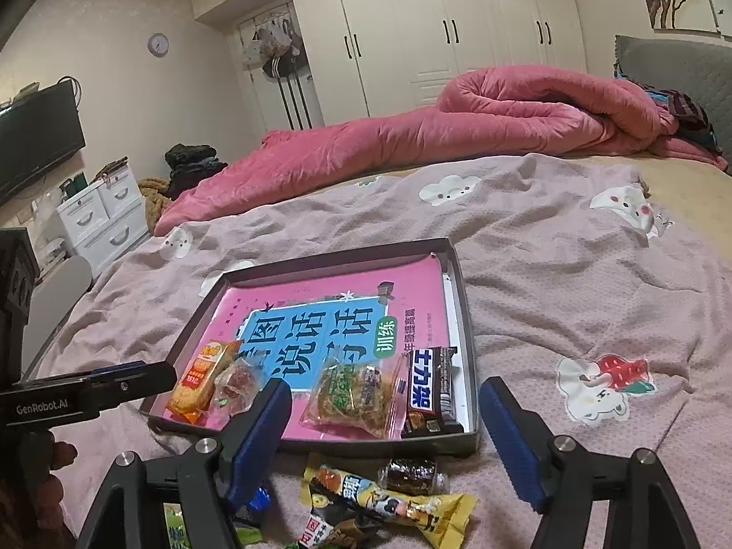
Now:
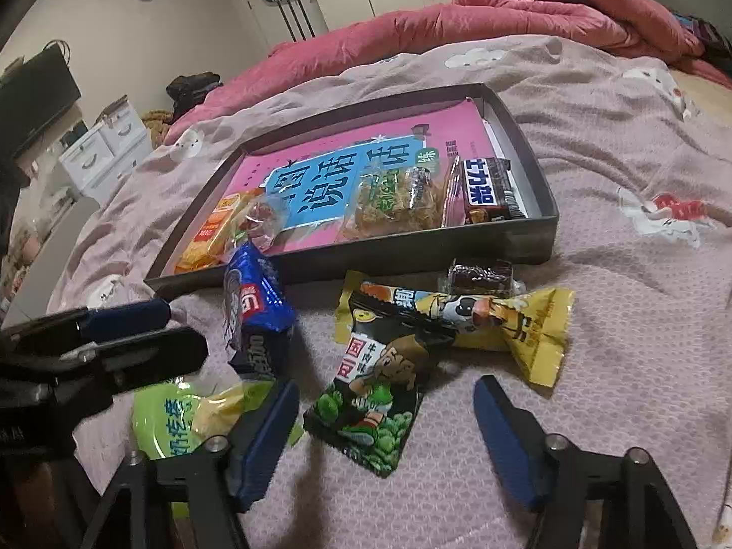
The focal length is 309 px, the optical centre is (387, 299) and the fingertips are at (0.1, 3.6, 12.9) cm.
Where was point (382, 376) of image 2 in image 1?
[331, 544]
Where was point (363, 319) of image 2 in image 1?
[318, 505]
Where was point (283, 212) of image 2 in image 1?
[259, 374]
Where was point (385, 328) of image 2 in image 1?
[334, 512]
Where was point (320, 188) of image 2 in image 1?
[292, 350]
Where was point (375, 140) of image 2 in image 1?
[344, 297]
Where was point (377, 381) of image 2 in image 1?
[328, 546]
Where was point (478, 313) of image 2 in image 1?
[399, 513]
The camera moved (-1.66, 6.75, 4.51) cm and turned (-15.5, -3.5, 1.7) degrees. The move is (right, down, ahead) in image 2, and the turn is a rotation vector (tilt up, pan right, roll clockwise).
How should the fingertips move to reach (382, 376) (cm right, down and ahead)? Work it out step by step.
Match in image 1: (331, 544)
Lens distortion: too large to triangulate
Estimated depth ~ 11.9 cm
Right of the camera = (x - centre x) * depth / focal length = (382 - 387) * 11.9 / 309 = -0.2 cm
Down from the camera = (y - centre y) * depth / focal length = (376 - 299) * 11.9 / 309 = 3.0 cm
From the fingertips = (right, down, depth) - fingertips = (-0.2, 3.0, 11.9) - (0.1, 3.6, 12.9) = (-0.3, -0.6, -1.0) cm
If I closed now, would that point be between the fingertips? yes
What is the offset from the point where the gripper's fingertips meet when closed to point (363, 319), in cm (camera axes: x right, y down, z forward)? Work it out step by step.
Match in image 1: (318, 505)
Lens distortion: too large to triangulate
Estimated depth ~ 13.0 cm
Right of the camera = (x - centre x) * depth / focal length = (363 - 387) * 13.0 / 309 = -1.0 cm
Down from the camera = (y - centre y) * depth / focal length = (319 - 299) * 13.0 / 309 = 0.8 cm
From the fingertips = (right, down, depth) - fingertips = (-1.0, 0.8, 13.0) - (0.1, 3.6, 12.9) = (-1.1, -2.8, 0.1) cm
If I closed now, would that point be between the fingertips? no
